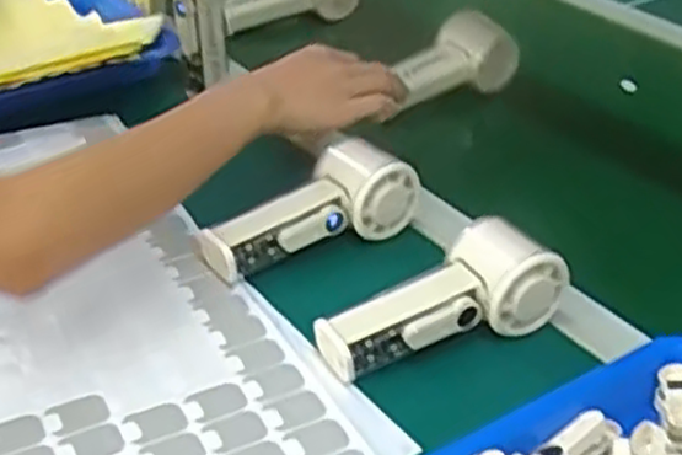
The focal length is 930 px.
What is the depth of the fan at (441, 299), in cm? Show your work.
Edge pixels: (340, 380), (551, 250)
Actual size ≈ 15.3 cm
Size in the image = √((551 − 340)² + (380 − 250)²) = 248 px
Depth = focal length × actual size / size in the image = 930 × 15.3 / 248 = 57.4 cm
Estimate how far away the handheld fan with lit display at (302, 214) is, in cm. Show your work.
Edge pixels: (196, 237), (416, 173)
Actual size ≈ 16.1 cm
Size in the image = √((416 − 196)² + (237 − 173)²) = 229 px
Depth = focal length × actual size / size in the image = 930 × 16.1 / 229 = 65.4 cm
